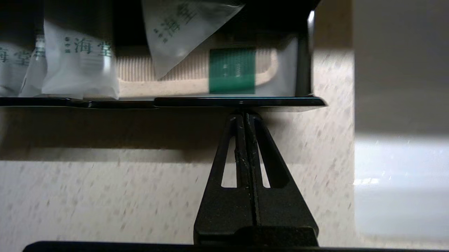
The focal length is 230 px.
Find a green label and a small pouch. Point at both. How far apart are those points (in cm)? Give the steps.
Green label: pixel (231, 70), depth ~ 15.1 cm
Small pouch: pixel (182, 24), depth ~ 13.2 cm
Difference in the image plane ~ 3.6 cm
Depth difference = 15.1 - 13.2 = 1.9 cm
Straight-line distance = sqrt(difference in the image plane**2 + depth difference**2) = sqrt(3.6**2 + 1.9**2) = 4.1 cm
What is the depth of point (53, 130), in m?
0.169
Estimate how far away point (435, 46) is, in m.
0.288
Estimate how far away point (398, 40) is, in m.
0.289
